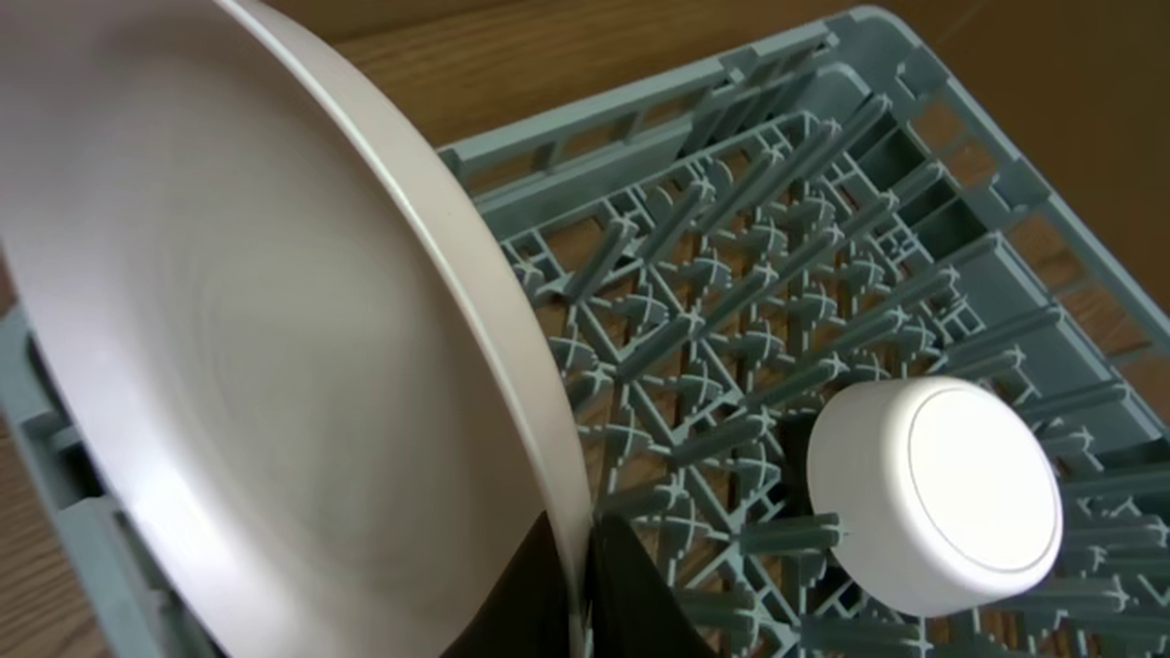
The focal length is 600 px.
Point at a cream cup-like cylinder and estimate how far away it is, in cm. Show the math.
Location: (933, 477)
Opposite edges: (904, 381), (964, 607)
Size in pixels = sqrt((964 - 904)^2 + (607 - 381)^2) = 234 px
Actual size ≈ 10.1 cm
Depth = focal length * actual size / size in pixels = 600 * 10.1 / 234 = 25.9 cm
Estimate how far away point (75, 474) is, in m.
0.17
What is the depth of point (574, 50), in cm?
42.8
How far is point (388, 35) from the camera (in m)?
0.39
